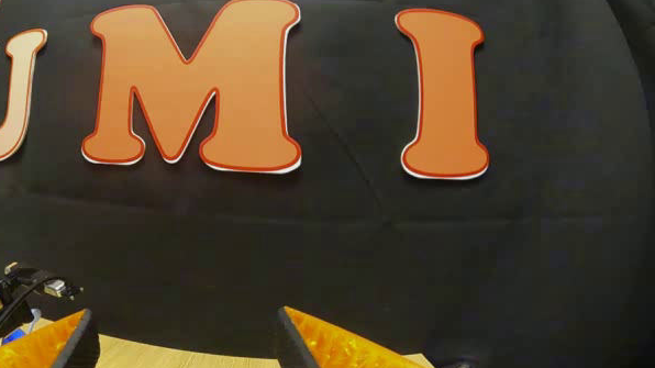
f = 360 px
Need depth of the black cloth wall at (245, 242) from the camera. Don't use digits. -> forty-nine centimetres
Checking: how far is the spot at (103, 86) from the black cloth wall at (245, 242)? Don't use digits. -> thirty-six centimetres
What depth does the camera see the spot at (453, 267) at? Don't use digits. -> fifty-two centimetres
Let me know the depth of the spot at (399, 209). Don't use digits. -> fifty centimetres
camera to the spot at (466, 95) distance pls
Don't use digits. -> forty-nine centimetres
